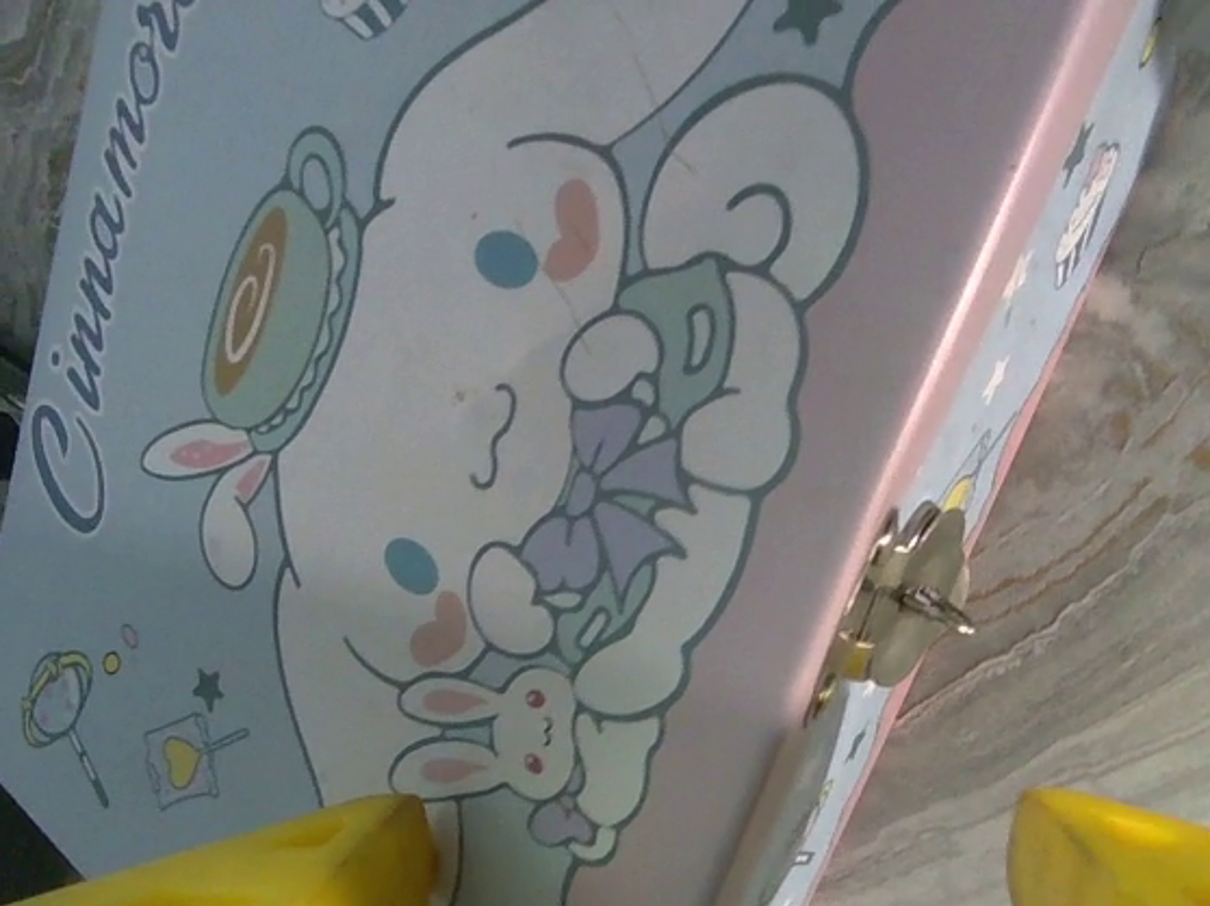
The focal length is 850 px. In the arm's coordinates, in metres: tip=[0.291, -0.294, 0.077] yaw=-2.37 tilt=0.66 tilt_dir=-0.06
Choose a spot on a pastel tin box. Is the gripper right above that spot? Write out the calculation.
Pastel tin box: pixel (536, 389)
Spot straight below the gripper: (716, 841)
Error right in the picture ≈ -0.011 m
Error up in the picture ≈ 0.047 m
Picture right, in the arm's axes = (cos(yaw), sin(yaw)) = (cos(-2.37), sin(-2.37)) = (-0.717, -0.697)
Picture up, in the arm's axes = (-sin(yaw), cos(yaw)) = (0.697, -0.717)
Move = error right * picture right + error up * picture up = -0.011 * (-0.717, -0.697) + 0.047 * (0.697, -0.717) = (0.041, -0.026) m
Target = tip + move = (0.291, -0.294) + (0.041, -0.026) = (0.332, -0.320) m
Distance to move = sqrt(0.041^2 + (-0.026)^2) = 0.049 m
Lined up (within 0.02 m)? 0.049 >= 0.02, so no
